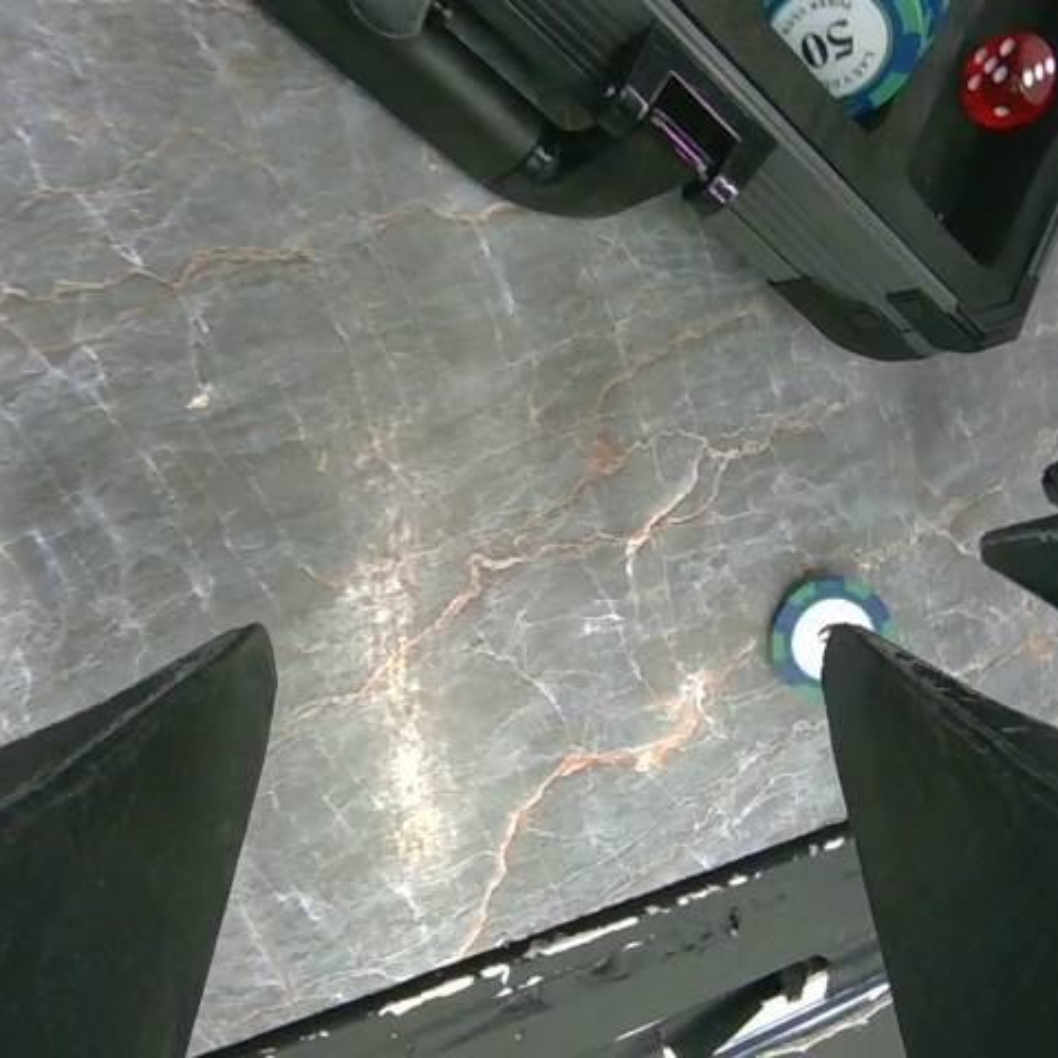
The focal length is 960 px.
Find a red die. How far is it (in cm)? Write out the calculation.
Position in the image: (1008, 78)
Endpoints: (962, 79), (1056, 79)
Apparent span = 1056 - 962 = 94 px
True span ≈ 2.4 cm
Distance from the camera = focal length × true span / apparent span = 960 × 2.4 / 94 = 24.5 cm
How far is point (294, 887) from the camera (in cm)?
24.1
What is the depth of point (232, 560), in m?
0.224
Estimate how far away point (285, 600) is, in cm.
23.0
